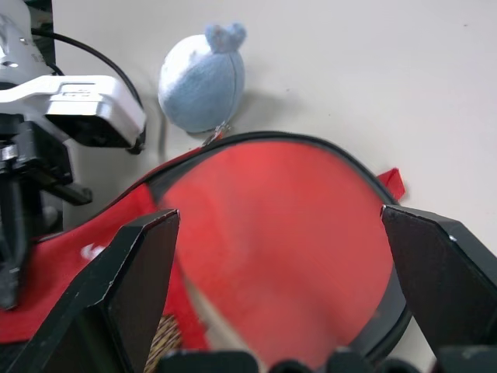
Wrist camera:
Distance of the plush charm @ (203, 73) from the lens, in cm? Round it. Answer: 25 centimeters
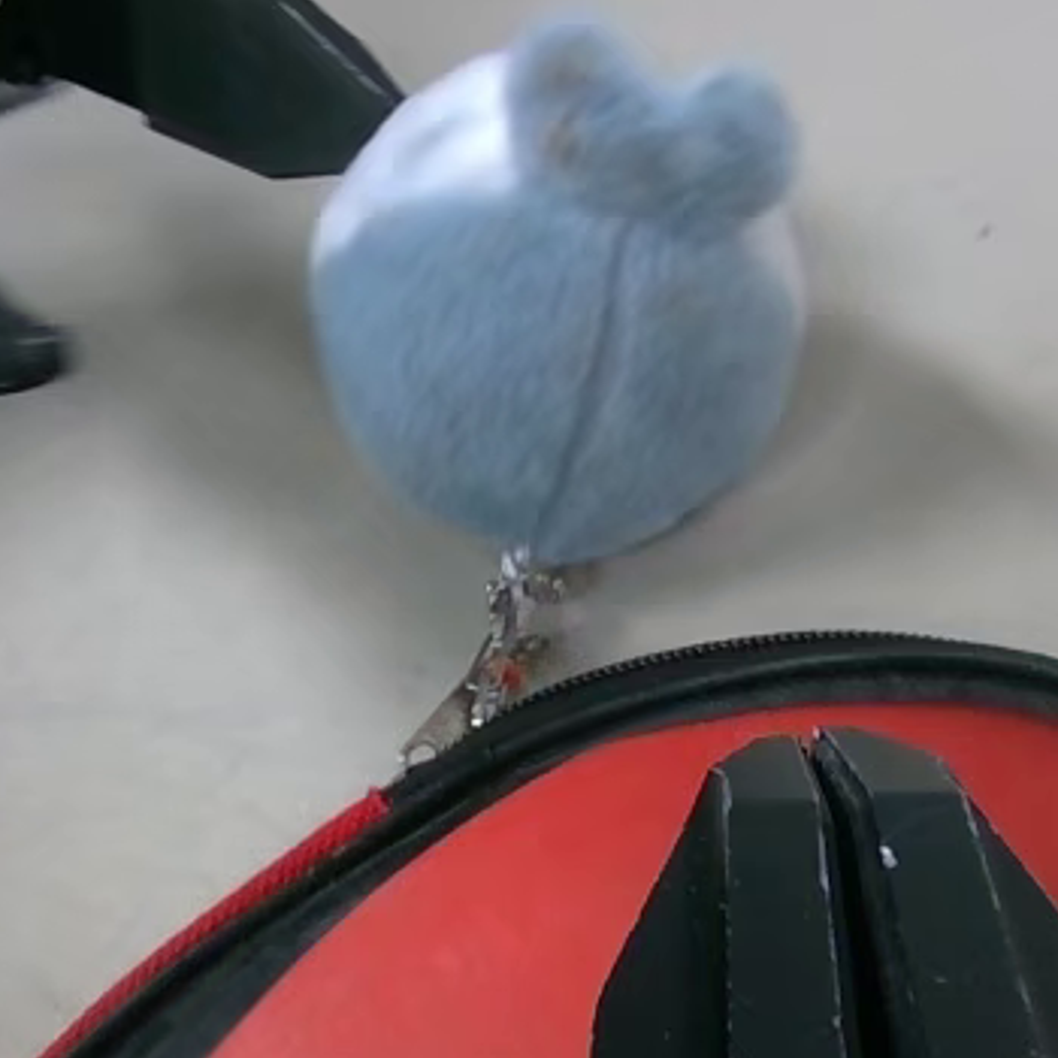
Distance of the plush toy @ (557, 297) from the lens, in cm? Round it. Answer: 15 centimeters
